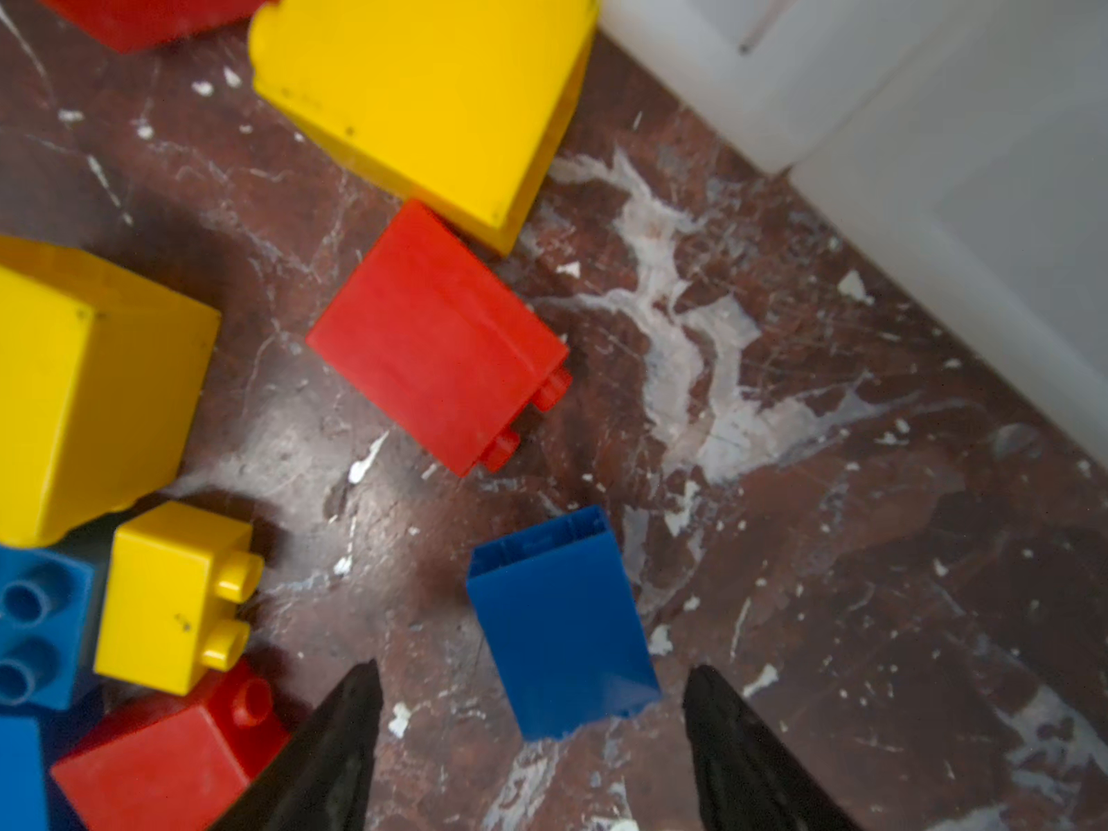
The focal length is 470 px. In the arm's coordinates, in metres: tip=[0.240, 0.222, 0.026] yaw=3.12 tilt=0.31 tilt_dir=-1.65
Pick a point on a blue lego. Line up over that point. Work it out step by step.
Blue lego: pixel (562, 624)
Where the gripper would land: (531, 672)
Error right in the image: about 0.007 m
Error up in the image: about 0.010 m
Image right, in the arm's axes = (cos(yaw), sin(yaw)) = (cos(3.12), sin(3.12)) = (-1.000, 0.022)
Image up, in the arm's axes = (-sin(yaw), cos(yaw)) = (-0.022, -1.000)
Move = error right * image right + error up * image up = 0.007 * (-1.000, 0.022) + 0.010 * (-0.022, -1.000) = (-0.007, -0.010) m
Goal = tip + move = (0.240, 0.222) + (-0.007, -0.010) = (0.233, 0.212) m
Length of the move = sqrt((-0.007)^2 + (-0.010)^2) = 0.012 m
Lined up to begin with (within 0.02 m)? 0.012 < 0.02, so yes
